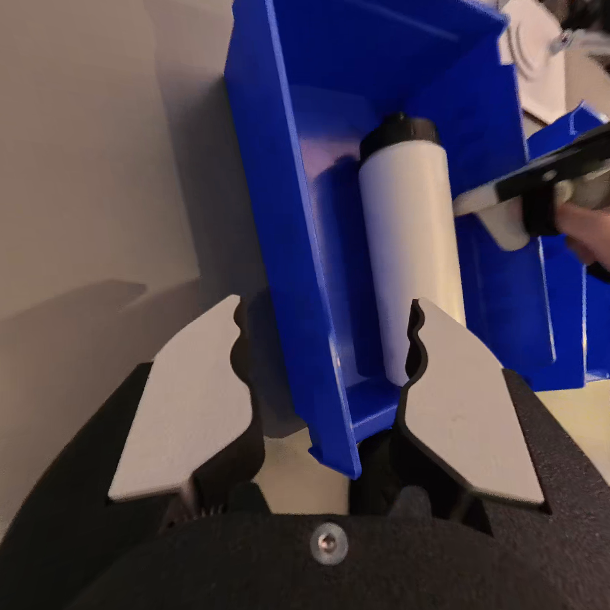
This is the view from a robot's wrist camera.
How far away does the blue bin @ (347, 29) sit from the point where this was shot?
22.8 cm
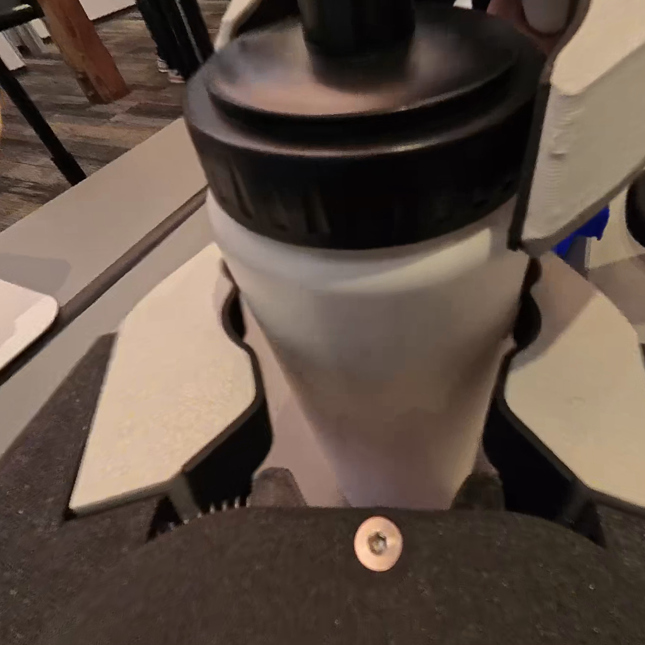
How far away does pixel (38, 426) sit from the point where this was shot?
7.8 cm
